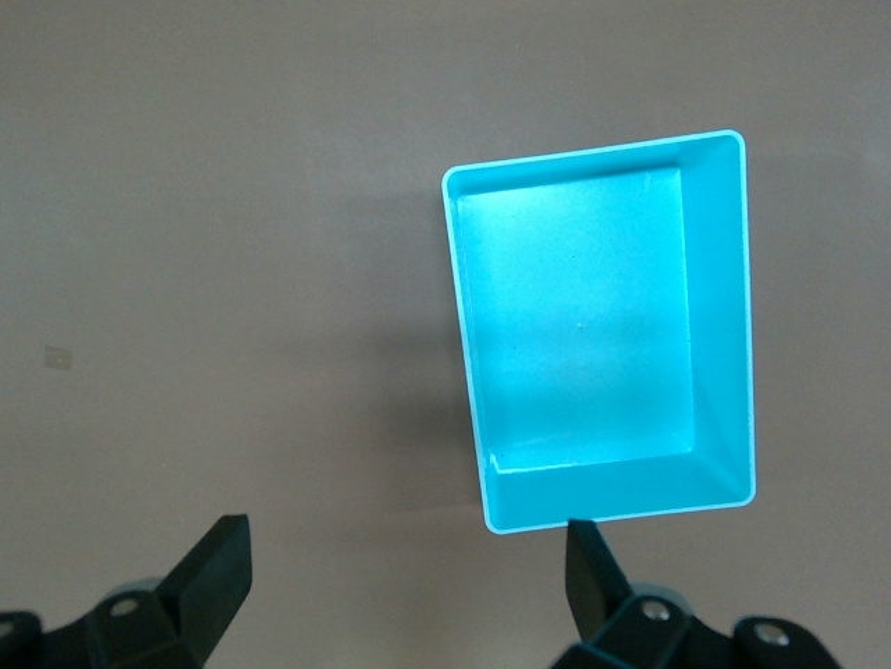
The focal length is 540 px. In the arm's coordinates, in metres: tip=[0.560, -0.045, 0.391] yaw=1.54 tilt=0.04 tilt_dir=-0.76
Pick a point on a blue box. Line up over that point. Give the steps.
Blue box: pixel (602, 258)
Going straight down, the gripper lands at: (444, 340)
Offset right in the picture ~ 0.157 m
Offset up in the picture ~ 0.081 m
Picture right, in the arm's axes = (cos(yaw), sin(yaw)) = (cos(1.54), sin(1.54)) = (0.031, 1.000)
Picture up, in the arm's axes = (-sin(yaw), cos(yaw)) = (-1.000, 0.031)
Move = offset right * picture right + offset up * picture up = 0.157 * (0.031, 1.000) + 0.081 * (-1.000, 0.031) = (-0.076, 0.160) m
Goal = tip + move = (0.560, -0.045) + (-0.076, 0.160) = (0.484, 0.115) m
Length of the move = sqrt((-0.076)**2 + 0.160**2) = 0.177 m
Already lined up (within 0.02 m)? 0.177 >= 0.02, so no
